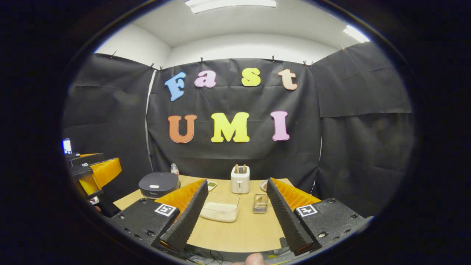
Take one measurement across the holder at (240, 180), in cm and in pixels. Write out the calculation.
True span: about 12.4 cm
Opposite edges: (230, 179), (249, 179)
Apparent span = 249 - 230 = 19 px
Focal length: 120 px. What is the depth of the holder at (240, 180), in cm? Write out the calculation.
Distance from the camera = focal length * true span / apparent span = 120 * 12.4 / 19 = 78.3 cm
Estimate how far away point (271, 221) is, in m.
0.404
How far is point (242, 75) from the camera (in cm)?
109.3
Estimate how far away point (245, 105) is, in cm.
111.5
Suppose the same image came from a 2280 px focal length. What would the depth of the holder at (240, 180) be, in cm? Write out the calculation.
Distance from the camera = focal length * true span / apparent span = 2280 * 12.4 / 19 = 1488.0 cm
